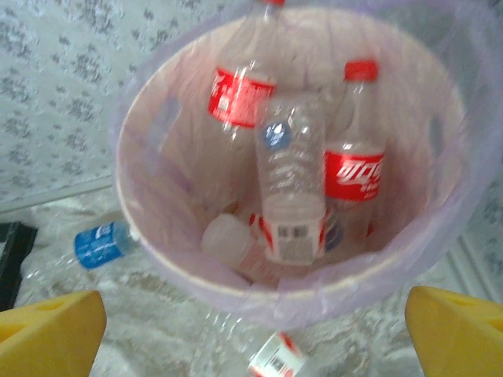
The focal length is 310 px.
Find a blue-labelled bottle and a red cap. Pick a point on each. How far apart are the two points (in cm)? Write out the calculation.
Blue-labelled bottle: pixel (102, 243), depth ≈ 49.3 cm
Red cap: pixel (358, 70), depth ≈ 28.3 cm
Difference across the image ≈ 39.5 cm
Depth difference = 49.3 - 28.3 = 21.0 cm
Distance = √(difference across the image² + depth difference²) = √(39.5² + 21.0²) = 44.7 cm
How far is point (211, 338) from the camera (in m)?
0.45
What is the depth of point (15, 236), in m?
0.56
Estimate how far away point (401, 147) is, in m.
0.30
